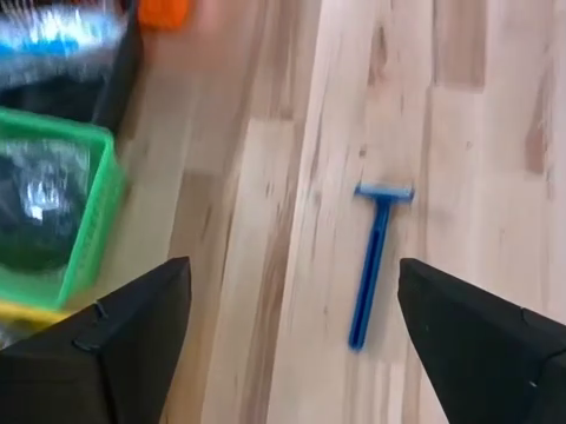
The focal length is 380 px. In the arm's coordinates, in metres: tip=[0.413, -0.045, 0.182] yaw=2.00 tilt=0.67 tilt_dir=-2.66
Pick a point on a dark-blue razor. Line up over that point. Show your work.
Dark-blue razor: pixel (372, 265)
Spot straight below the gripper: (287, 316)
Gap right in the picture ≈ 0.059 m
Gap up in the picture ≈ 0.033 m
Picture right, in the arm's axes = (cos(yaw), sin(yaw)) = (cos(2.00), sin(2.00)) = (-0.416, 0.909)
Picture up, in the arm's axes = (-sin(yaw), cos(yaw)) = (-0.909, -0.416)
Move = gap right × picture right + gap up × picture up = 0.059 × (-0.416, 0.909) + 0.033 × (-0.909, -0.416) = (-0.055, 0.040) m
Target = tip + move = (0.413, -0.045) + (-0.055, 0.040) = (0.358, -0.005) m
Length of the move = √((-0.055)² + 0.040²) = 0.068 m
Lined up before the move (within 0.02 m)? 0.068 ≥ 0.02, so no
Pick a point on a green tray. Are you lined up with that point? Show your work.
Green tray: pixel (0, 212)
Spot straight below the gripper: (287, 316)
Gap right in the picture ≈ -0.191 m
Gap up in the picture ≈ 0.065 m
Picture right, in the arm's axes = (cos(yaw), sin(yaw)) = (cos(2.00), sin(2.00)) = (-0.416, 0.909)
Picture up, in the arm's axes = (-sin(yaw), cos(yaw)) = (-0.909, -0.416)
Move = gap right × picture right + gap up × picture up = -0.191 × (-0.416, 0.909) + 0.065 × (-0.909, -0.416) = (0.020, -0.201) m
Target = tip + move = (0.413, -0.045) + (0.020, -0.201) = (0.433, -0.246) m
Length of the move = √(0.020² + (-0.201)²) = 0.202 m
Lined up (within 0.02 m)? 0.202 ≥ 0.02, so no
